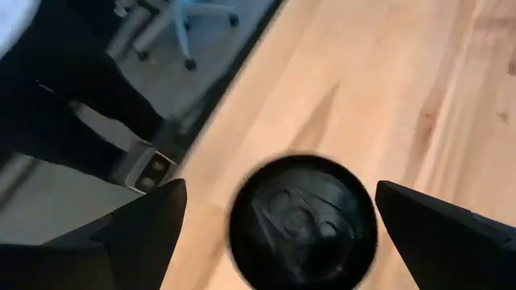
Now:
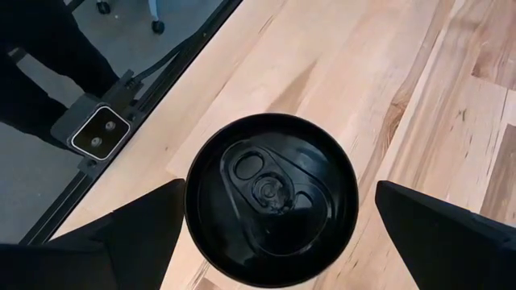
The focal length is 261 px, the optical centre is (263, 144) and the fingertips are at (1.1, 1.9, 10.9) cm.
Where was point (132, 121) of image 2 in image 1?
[176, 159]
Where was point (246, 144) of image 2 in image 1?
[276, 181]
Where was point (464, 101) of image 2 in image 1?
[503, 103]
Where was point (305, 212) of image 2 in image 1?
[330, 239]
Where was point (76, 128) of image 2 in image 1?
[131, 171]
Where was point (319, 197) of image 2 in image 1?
[342, 225]
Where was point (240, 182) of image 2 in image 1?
[274, 214]
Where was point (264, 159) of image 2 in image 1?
[291, 195]
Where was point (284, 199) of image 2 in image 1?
[310, 229]
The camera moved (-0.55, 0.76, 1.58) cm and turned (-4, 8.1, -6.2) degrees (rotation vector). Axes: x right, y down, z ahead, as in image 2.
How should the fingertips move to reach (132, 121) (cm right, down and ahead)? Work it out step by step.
Match in image 1: (176, 159)
Lens distortion: small
Without the rotation = (176, 159) rotated by (4, -8.1, 6.2) degrees = (133, 129)
Disparity in y = 129 − 121 = 8 px, too small to triangulate
Depth ≈ 26.7 cm
Right of the camera = (x − centre x) × depth ÷ focal length = (132 − 263) × 26.7 ÷ 261 = -13.4 cm
Down from the camera = (y − centre y) × depth ÷ focal length = (121 − 144) × 26.7 ÷ 261 = -2.4 cm
Offset = (right, down, depth) − fingertips = (-13.4, -2.4, 26.7) − (1.1, 1.9, 10.9) = (-14.5, -4.3, 15.8) cm
Between the fingers? no
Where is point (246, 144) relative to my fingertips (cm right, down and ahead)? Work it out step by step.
Match in image 1: (276, 181)
Lens distortion: small
Without the rotation = (276, 181) rotated by (4, -8.1, 6.2) degrees = (236, 162)
Disparity in y = 162 − 144 = 18 px
Pixels from centre = 162 − 144 = 18 px
Depth = (focal length × move down − pixels from centre × move ahead) ÷ disparity = (261 × 0.76 − 18 × 1.58) ÷ 18 = (198.36 − 28.44) ÷ 18 = 169.92 ÷ 18 = 9.4 cm
Right of the camera = (x − centre x) × depth ÷ focal length = (246 − 263) × 9.4 ÷ 261 = -0.6 cm
Down from the camera = (y − centre y) × depth ÷ focal length = (144 − 144) × 9.4 ÷ 261 = 0.0 cm
Offset = (right, down, depth) − fingertips = (-0.6, 0.0, 9.4) − (1.1, 1.9, 10.9) = (-1.7, -1.9, -1.5) cm
Between the fingers? no
